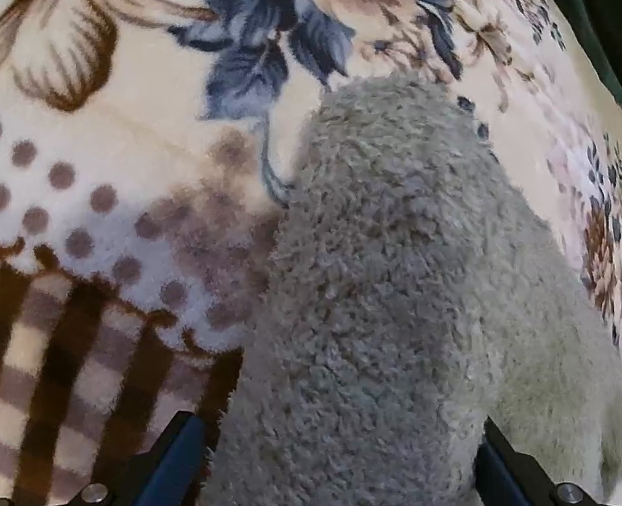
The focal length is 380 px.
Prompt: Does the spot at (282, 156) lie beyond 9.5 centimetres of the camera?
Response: yes

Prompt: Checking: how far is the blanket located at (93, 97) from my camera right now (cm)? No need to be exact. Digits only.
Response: 13

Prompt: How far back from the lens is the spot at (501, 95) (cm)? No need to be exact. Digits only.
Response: 28

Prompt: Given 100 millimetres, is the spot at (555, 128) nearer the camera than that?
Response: no

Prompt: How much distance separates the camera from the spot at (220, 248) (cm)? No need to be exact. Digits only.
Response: 16

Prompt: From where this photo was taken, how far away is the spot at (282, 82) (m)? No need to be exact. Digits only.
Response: 0.18

